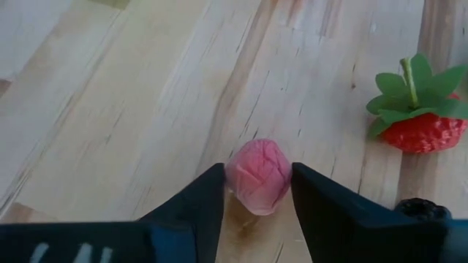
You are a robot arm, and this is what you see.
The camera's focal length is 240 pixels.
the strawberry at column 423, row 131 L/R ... right
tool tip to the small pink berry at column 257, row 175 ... 0.014 m
